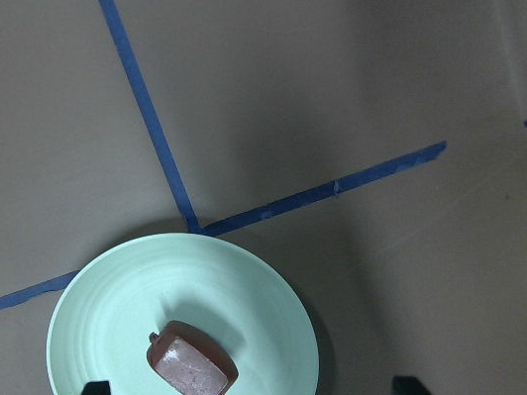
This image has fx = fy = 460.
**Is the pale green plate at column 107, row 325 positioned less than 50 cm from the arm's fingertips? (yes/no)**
Yes

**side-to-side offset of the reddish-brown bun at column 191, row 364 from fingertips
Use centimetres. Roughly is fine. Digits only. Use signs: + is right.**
-3

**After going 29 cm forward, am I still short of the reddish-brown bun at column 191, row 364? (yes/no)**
No

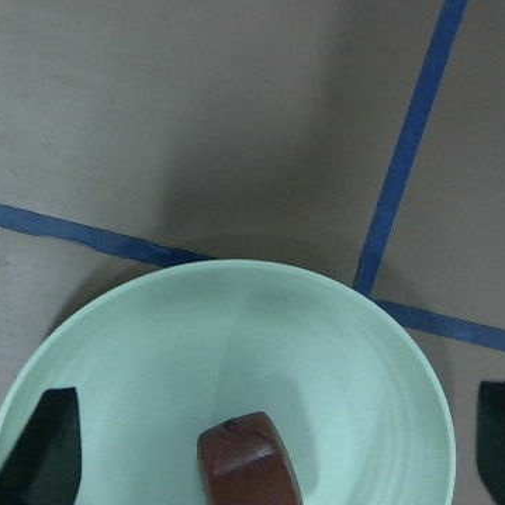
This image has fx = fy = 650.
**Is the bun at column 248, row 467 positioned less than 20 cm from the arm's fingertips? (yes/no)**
Yes

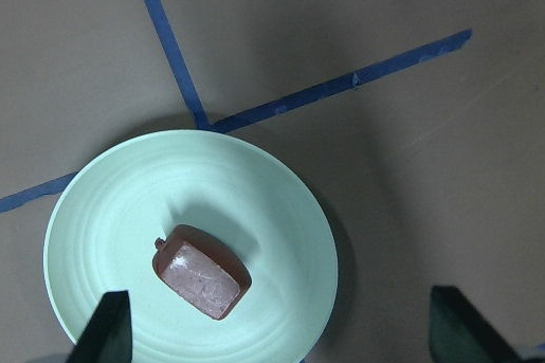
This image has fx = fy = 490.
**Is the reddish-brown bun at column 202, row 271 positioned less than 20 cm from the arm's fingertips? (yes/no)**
Yes

